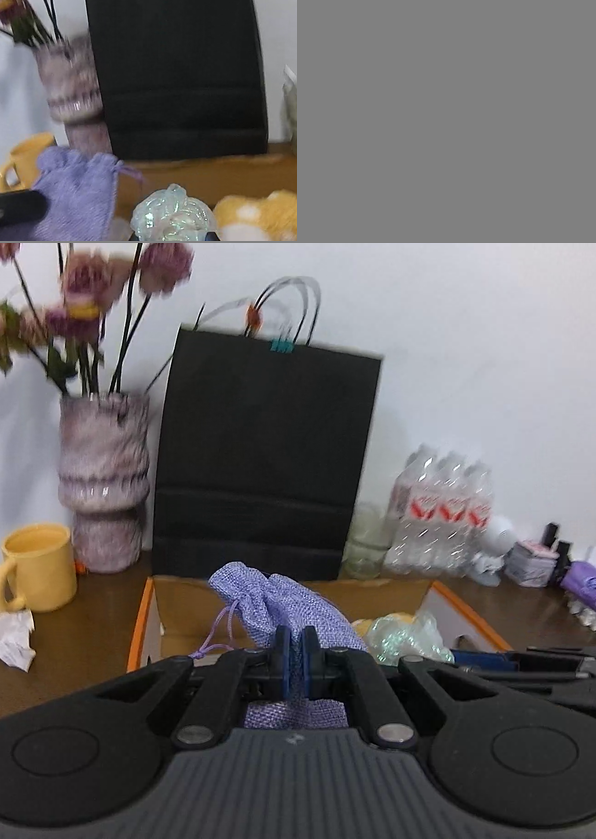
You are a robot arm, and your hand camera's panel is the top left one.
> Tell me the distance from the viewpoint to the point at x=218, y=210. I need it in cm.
Roughly 25.8 cm.
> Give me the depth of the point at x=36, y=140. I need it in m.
About 0.540 m from the camera.
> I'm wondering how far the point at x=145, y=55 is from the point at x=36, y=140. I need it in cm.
It's about 28.0 cm.
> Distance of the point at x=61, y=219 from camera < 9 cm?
nope
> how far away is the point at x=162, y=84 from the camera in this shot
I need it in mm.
Somewhere near 423 mm.
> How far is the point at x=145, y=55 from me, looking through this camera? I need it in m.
It's about 0.419 m away.
